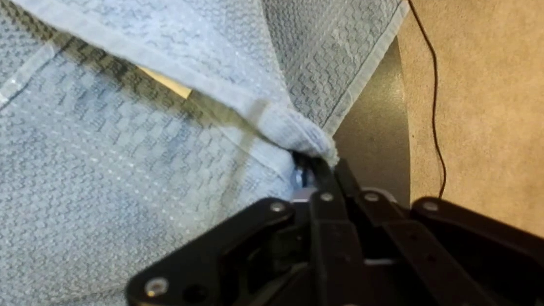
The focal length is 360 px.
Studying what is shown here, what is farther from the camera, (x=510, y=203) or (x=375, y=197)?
(x=510, y=203)

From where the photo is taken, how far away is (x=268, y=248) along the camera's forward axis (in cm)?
12.1

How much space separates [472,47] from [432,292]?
5.852 ft

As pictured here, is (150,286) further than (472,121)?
No

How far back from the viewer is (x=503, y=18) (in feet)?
5.41

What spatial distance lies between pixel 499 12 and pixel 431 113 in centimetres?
60.8

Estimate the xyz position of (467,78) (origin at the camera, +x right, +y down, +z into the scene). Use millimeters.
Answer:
(856, -326, 1580)

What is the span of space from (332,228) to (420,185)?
1.53 m

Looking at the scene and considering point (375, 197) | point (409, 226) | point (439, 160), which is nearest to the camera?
point (409, 226)

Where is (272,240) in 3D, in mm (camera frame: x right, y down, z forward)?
(0, 29, 118)

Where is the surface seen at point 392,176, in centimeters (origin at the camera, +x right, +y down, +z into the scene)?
(10.7, 2.1, 32.1)

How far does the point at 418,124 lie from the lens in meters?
1.47

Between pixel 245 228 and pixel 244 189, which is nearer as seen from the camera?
pixel 245 228

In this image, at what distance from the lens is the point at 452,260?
0.09m

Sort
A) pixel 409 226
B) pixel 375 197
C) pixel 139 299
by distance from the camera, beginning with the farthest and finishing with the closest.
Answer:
1. pixel 375 197
2. pixel 409 226
3. pixel 139 299

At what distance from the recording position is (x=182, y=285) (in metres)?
0.09

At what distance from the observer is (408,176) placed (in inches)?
13.00

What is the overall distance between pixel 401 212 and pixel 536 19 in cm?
217.5

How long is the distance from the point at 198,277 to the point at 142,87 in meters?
0.11

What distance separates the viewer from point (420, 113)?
1.47 metres

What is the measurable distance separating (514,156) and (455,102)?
0.53 m

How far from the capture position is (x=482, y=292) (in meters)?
0.08

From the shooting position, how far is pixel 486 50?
5.305 feet
